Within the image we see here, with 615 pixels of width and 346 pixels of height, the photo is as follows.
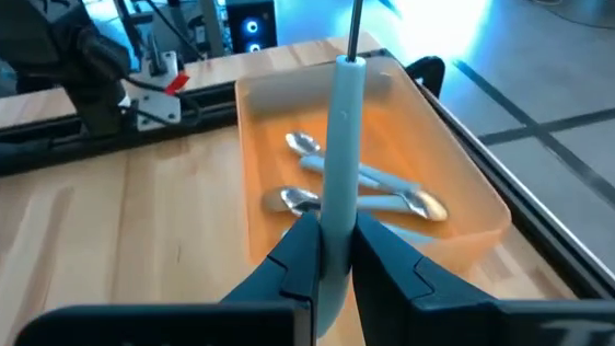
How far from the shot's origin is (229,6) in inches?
66.82

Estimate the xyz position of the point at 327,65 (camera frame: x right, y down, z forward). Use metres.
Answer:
(0.024, -0.127, 0.419)

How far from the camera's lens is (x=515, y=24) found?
8.119 feet

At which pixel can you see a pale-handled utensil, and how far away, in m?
[344, 168], 0.090 m

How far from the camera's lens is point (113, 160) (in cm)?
41.4

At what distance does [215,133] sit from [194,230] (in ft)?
0.478

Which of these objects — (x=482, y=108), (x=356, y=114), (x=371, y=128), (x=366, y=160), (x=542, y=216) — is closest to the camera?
(x=356, y=114)

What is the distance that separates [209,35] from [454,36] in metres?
1.758

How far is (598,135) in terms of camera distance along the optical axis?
1.612 m

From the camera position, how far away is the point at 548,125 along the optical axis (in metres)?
1.686

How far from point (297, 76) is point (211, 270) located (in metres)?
0.236

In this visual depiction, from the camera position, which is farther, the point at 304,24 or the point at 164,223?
the point at 304,24

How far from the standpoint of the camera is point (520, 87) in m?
1.928

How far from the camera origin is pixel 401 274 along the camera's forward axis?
0.223 feet

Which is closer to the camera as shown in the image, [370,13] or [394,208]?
[394,208]

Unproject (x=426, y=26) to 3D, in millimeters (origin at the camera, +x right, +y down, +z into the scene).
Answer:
(859, -1056, 2557)

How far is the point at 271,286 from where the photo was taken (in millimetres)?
64

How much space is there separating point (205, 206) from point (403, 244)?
0.301 meters
